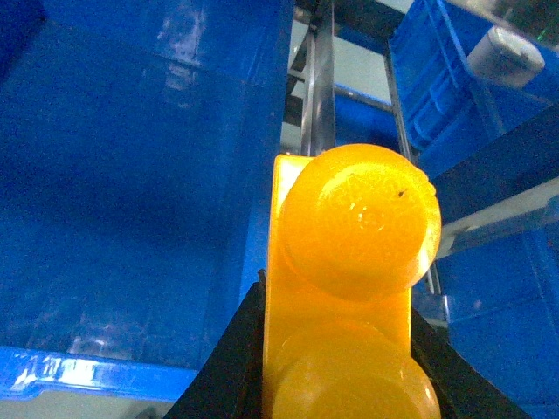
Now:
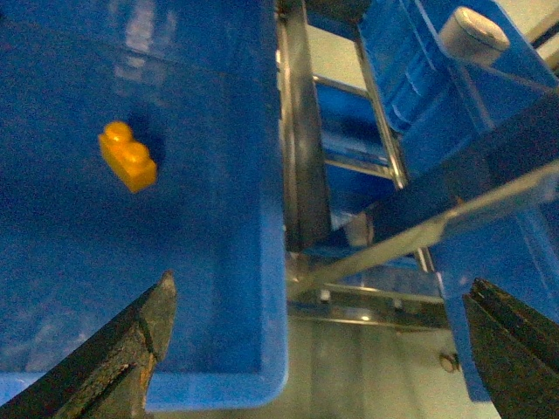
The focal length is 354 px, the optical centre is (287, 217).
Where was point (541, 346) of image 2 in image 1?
on the gripper
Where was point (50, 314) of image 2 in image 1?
[53, 298]
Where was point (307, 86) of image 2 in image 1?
[326, 98]
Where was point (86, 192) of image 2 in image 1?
[100, 185]
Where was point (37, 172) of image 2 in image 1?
[58, 163]
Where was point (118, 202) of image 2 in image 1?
[129, 198]
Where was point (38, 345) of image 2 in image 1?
[39, 325]
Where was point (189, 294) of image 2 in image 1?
[185, 292]
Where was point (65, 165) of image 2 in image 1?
[85, 159]
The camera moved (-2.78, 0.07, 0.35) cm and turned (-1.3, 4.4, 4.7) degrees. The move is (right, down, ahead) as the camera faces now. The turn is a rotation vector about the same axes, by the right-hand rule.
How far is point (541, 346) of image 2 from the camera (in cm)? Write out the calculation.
In image 1: it moves with the camera, so can't triangulate
Depth ≈ 7.4 cm
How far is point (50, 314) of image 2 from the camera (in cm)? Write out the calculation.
In image 1: (53, 298)
Lens distortion: small
Without the rotation = (53, 298) rotated by (1.3, -4.4, -4.7) degrees = (21, 315)
Disparity in x = 21 - 50 = -29 px
Pixels from centre = 21 - 287 = -266 px
Depth = (focal length · move right - pixels from centre · move ahead) / disparity = (354 · (-2.78) - (-266) · 0.35) / (-29) = (-984.12 - (-93.1)) / (-29) = -891.02 / (-29) = 30.7 cm
